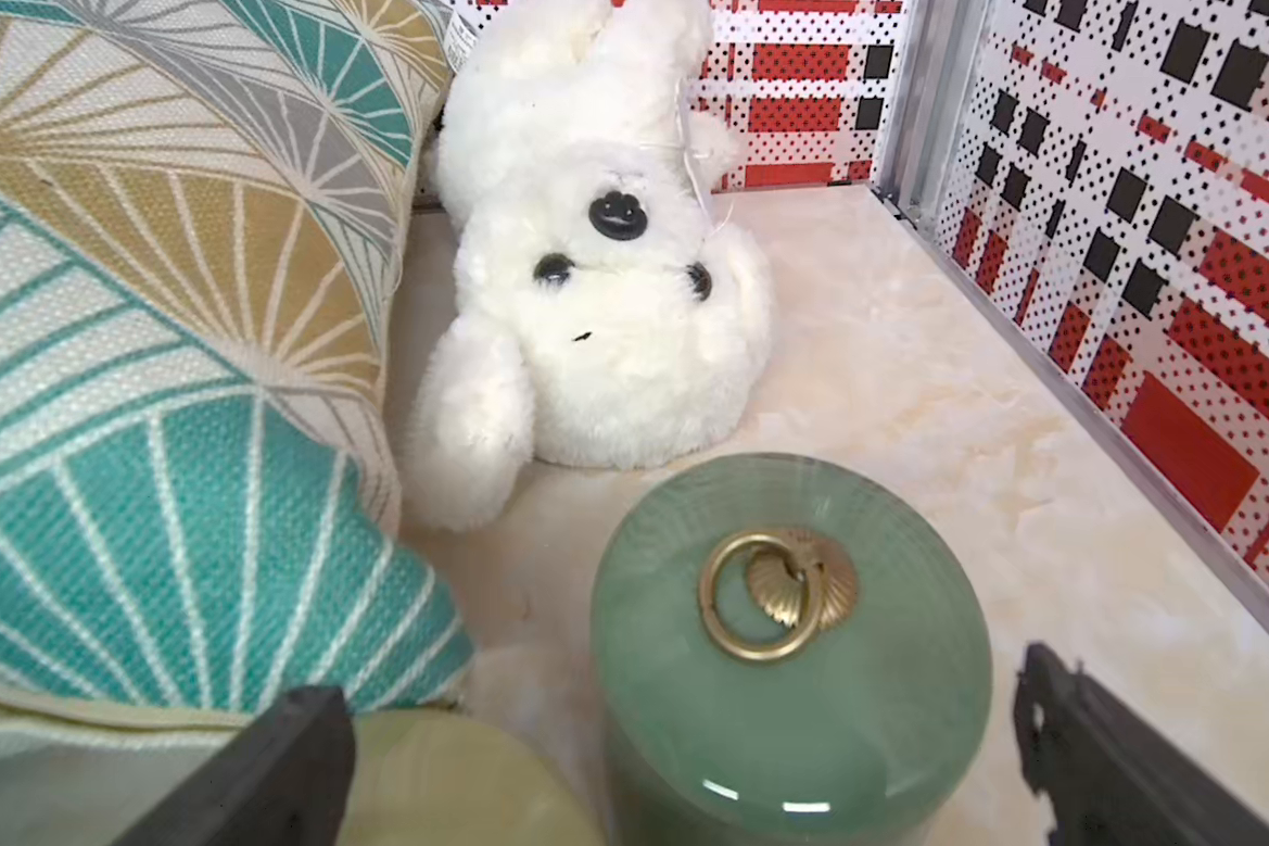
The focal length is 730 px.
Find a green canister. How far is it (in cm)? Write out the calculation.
Pixel: (794, 653)
Edges: (607, 738), (990, 692)
Size in pixels = sqrt((990 - 607)^2 + (738 - 692)^2) = 386 px
Real size ≈ 7.4 cm
Depth = focal length * real size / size in pixels = 730 * 7.4 / 386 = 14.0 cm
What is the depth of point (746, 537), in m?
0.154
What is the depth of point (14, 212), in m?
0.145
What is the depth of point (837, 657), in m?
0.138
